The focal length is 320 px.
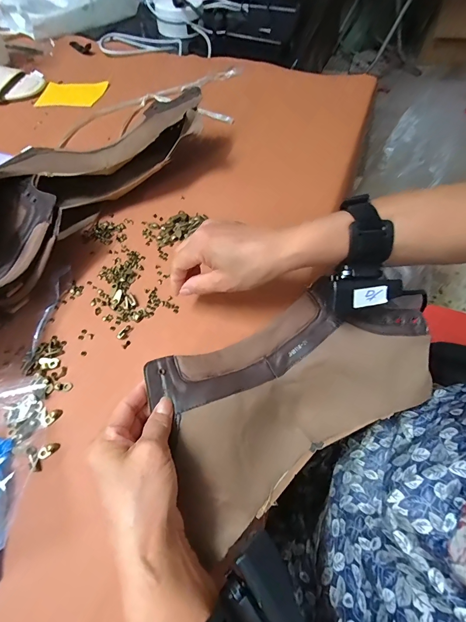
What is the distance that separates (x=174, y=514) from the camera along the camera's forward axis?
216mm

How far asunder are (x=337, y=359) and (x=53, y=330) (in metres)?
0.311

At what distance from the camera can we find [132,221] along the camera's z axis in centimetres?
43.6

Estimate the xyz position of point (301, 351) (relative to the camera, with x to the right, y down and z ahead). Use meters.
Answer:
(0.071, 0.042, 0.325)

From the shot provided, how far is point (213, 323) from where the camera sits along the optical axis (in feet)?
1.149

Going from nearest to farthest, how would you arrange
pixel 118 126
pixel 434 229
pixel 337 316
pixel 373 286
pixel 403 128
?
pixel 434 229 → pixel 373 286 → pixel 337 316 → pixel 118 126 → pixel 403 128

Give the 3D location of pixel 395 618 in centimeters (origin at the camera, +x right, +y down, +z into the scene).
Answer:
(10.5, 19.8, 20.4)

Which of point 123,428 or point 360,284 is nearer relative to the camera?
point 123,428

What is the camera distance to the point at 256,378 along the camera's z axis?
306mm

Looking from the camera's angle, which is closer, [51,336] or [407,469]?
[407,469]

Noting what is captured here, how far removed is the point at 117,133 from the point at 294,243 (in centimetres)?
43.9

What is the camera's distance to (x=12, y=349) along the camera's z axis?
1.122ft

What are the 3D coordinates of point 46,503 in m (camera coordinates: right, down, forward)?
(-0.161, 0.166, 0.273)

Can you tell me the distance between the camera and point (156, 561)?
18.7 cm

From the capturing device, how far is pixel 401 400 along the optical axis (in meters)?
0.308

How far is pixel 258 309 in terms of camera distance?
349 mm

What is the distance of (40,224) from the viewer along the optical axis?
348 mm

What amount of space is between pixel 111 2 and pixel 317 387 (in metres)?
1.039

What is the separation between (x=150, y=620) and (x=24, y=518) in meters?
0.155

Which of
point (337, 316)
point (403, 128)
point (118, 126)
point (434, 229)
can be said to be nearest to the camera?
point (434, 229)

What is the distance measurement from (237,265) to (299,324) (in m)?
0.106

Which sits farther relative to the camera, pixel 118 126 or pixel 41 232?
pixel 118 126

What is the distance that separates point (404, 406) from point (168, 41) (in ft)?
2.975
